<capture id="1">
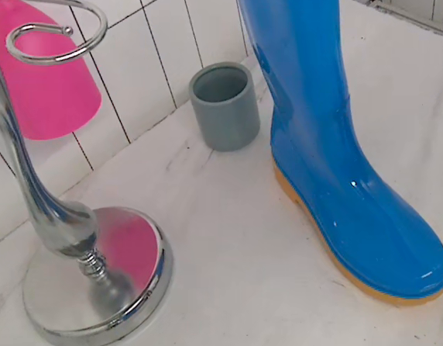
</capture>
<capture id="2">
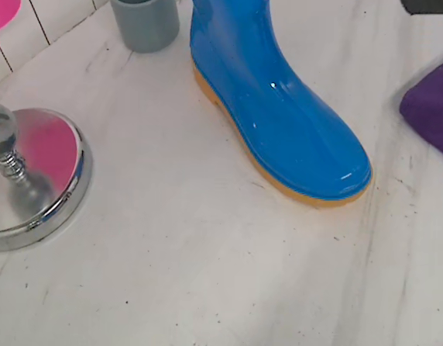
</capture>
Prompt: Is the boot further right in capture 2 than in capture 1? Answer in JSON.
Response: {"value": "no"}

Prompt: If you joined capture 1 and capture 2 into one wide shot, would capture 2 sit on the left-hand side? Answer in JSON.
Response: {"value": "no"}

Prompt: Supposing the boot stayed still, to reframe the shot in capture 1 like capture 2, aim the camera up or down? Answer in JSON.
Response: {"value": "down"}

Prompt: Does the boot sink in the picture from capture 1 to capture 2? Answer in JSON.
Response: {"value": "no"}

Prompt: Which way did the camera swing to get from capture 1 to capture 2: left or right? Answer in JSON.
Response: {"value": "right"}

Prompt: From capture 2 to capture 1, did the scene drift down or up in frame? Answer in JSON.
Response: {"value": "down"}

